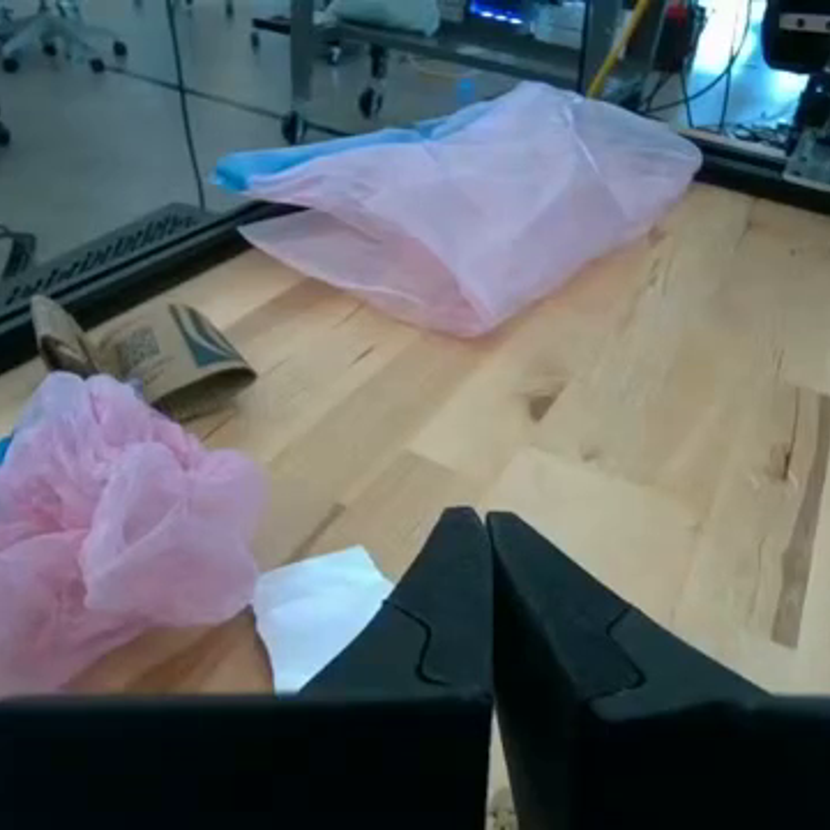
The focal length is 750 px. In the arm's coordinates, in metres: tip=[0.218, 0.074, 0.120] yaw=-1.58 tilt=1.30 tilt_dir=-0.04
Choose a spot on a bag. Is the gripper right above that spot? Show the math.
Bag: at (469, 206)
Where the gripper would land: below the image
Error right in the image: about 0.024 m
Error up in the image: about 0.369 m
Image right, in the arm's axes = (cos(yaw), sin(yaw)) = (cos(-1.58), sin(-1.58)) = (-0.009, -1.000)
Image up, in the arm's axes = (-sin(yaw), cos(yaw)) = (1.000, -0.009)
Move = error right * image right + error up * image up = 0.024 * (-0.009, -1.000) + 0.369 * (1.000, -0.009) = (0.369, -0.027) m
New position = tip + move = (0.218, 0.074) + (0.369, -0.027) = (0.587, 0.047) m
Distance to move = sqrt(0.369^2 + (-0.027)^2) = 0.370 m
Lined up (within 0.02 m)? 0.370 >= 0.02, so no
